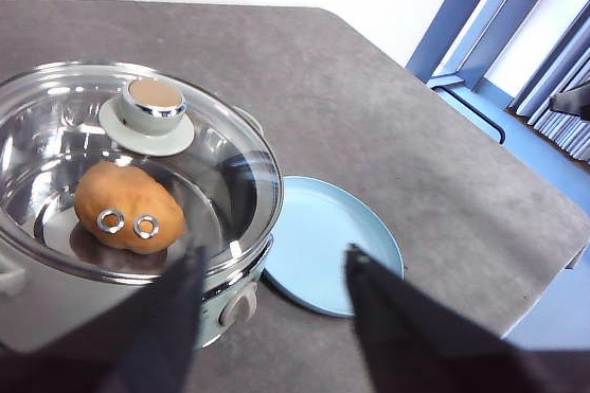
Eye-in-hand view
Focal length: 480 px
How much more must the gripper move forward for its fingers to be level with the potato at column 129, row 209?

0.238 m

Lateral offset direction of the potato at column 129, row 209 relative to the TCP: left or right?

left

